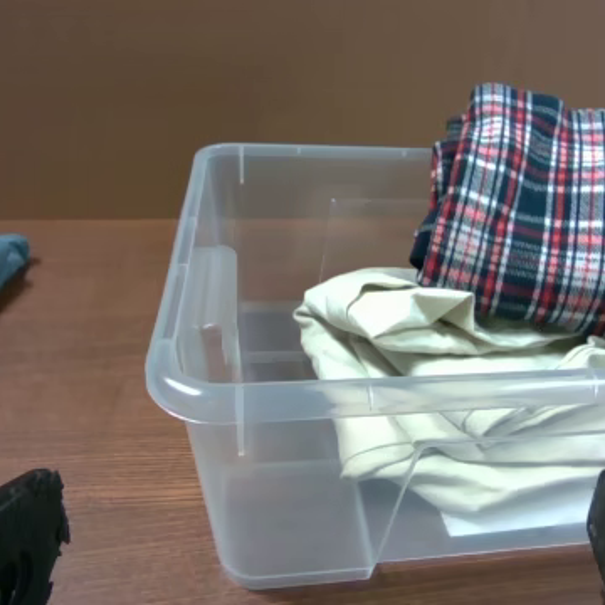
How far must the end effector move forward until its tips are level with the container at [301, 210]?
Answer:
33.3 cm
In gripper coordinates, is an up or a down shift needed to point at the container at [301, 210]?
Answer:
Down
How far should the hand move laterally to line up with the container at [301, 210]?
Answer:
Left: 2.3 cm
